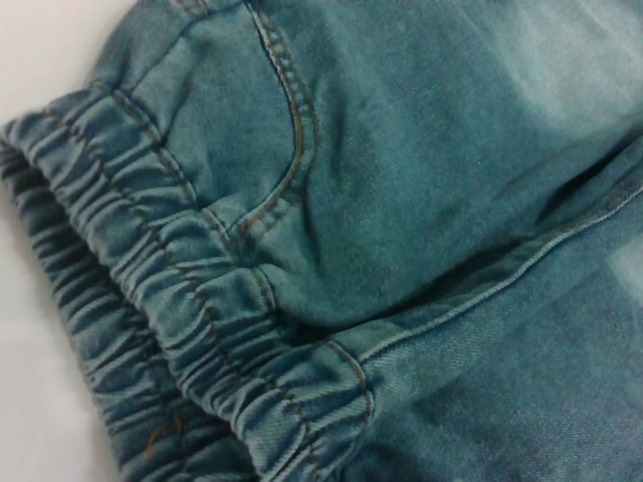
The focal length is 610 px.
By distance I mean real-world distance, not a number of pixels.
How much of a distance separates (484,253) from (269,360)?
0.12 m

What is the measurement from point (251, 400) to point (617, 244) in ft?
0.62

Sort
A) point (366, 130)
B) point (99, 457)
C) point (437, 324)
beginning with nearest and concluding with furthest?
point (99, 457) → point (437, 324) → point (366, 130)

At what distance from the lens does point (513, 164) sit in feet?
0.99

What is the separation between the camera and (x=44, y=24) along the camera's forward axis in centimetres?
21.9

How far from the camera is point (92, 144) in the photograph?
197 mm

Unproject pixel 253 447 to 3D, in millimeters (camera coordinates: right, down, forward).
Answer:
(-17, 58, 175)

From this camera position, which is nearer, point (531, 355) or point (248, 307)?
point (248, 307)

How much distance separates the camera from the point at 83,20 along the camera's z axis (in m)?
0.23

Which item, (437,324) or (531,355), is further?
(531,355)

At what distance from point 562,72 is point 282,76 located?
0.601 feet

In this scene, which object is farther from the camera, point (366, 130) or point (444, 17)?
point (444, 17)

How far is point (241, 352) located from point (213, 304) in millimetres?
18

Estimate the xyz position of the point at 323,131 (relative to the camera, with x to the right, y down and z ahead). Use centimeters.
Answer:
(0.3, -4.7, 25.3)

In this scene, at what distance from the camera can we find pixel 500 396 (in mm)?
252

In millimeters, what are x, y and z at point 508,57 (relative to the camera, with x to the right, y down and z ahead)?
(104, -100, 330)

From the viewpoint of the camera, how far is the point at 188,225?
8.05 inches

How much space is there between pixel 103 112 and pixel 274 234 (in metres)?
0.07

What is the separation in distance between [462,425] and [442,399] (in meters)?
0.01

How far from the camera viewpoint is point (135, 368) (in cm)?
18.8

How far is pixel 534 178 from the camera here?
294mm

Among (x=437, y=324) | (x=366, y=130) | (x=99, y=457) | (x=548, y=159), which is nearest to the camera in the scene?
(x=99, y=457)

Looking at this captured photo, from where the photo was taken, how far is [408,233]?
249 mm
